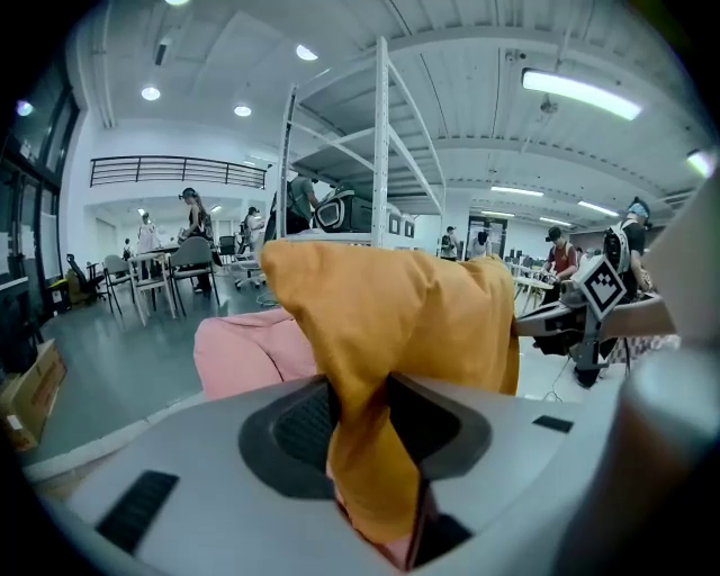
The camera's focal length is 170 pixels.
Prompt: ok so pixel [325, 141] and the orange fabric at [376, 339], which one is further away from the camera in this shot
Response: Pixel [325, 141] sits farther back.

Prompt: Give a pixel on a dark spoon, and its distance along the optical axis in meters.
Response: This image doesn't seem to have a dark spoon in it.

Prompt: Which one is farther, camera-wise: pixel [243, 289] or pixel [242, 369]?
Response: The more distant is pixel [243, 289].

